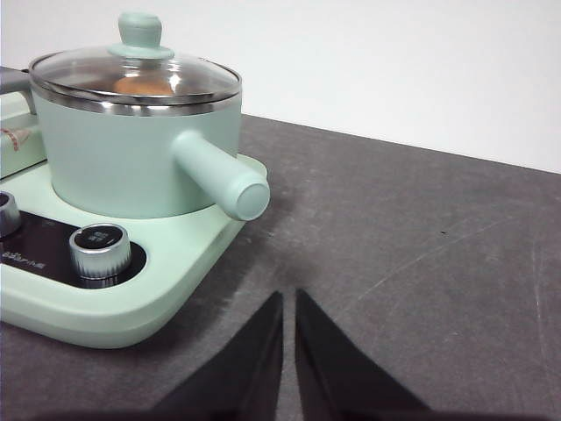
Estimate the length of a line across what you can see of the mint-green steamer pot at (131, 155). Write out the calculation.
Actual size ≈ 14.8 cm
Edges: (46, 147), (240, 105)
Apparent size = √((240 − 46)² + (147 − 105)²) = 198 px
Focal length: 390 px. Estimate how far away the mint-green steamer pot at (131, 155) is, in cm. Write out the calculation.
Distance = focal length × actual size / apparent size = 390 × 14.8 / 198 = 29.2 cm
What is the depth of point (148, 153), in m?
0.274
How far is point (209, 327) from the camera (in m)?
0.287
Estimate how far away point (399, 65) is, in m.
0.656
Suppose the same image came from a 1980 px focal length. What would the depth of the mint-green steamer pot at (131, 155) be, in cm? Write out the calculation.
Distance = focal length × actual size / apparent size = 1980 × 14.8 / 198 = 148.0 cm
